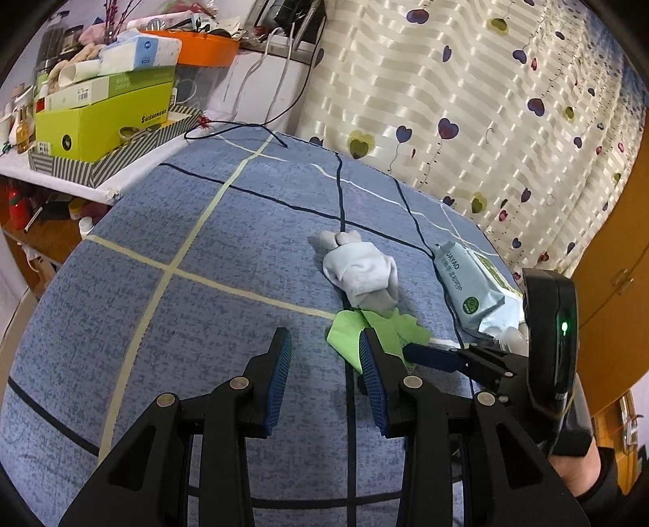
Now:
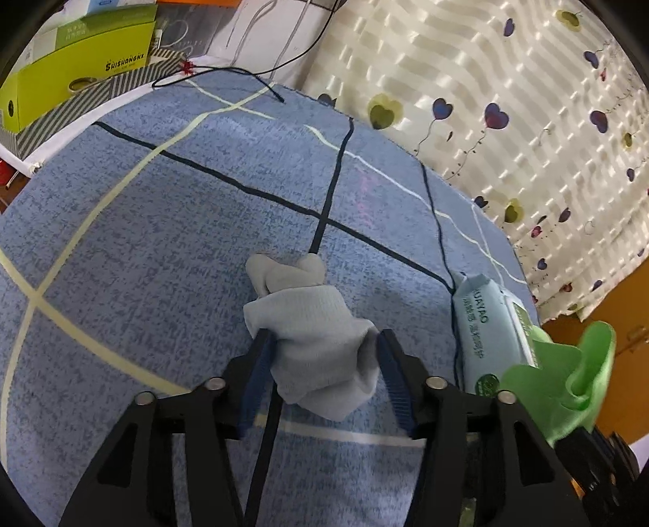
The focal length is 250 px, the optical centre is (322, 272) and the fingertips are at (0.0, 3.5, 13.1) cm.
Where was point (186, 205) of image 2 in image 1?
[263, 216]
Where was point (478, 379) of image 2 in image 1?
[463, 302]
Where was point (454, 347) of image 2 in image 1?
[441, 287]
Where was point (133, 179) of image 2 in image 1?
[219, 202]
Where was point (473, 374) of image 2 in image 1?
[459, 300]
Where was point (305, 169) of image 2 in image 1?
[321, 193]
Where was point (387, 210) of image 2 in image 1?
[378, 213]
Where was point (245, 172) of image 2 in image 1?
[287, 197]
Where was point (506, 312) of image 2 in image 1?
[470, 259]
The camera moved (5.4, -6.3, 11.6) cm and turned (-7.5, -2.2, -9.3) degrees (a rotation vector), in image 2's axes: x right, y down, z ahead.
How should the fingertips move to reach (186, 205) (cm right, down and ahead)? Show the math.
Match in image 1: (263, 216)
Lens distortion: too large to triangulate
Depth by eye ~ 15.7 cm
Right of the camera ~ -9.8 cm
Down from the camera ~ -4.8 cm
Offset = (right, down, depth) - fingertips = (-9.8, -4.8, 15.7) - (0.0, 3.5, 13.1) = (-9.8, -8.3, 2.6) cm
If I closed now, would that point be between the fingertips? no
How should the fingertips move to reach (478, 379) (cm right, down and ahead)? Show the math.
Match in image 1: (463, 302)
Lens distortion: too large to triangulate
Depth by eye ~ 17.8 cm
Right of the camera ~ 14.1 cm
Down from the camera ~ 9.7 cm
Offset = (right, down, depth) - fingertips = (14.1, 9.7, 17.8) - (0.0, 3.5, 13.1) = (14.1, 6.2, 4.7) cm
If I closed now, would that point be between the fingertips? no
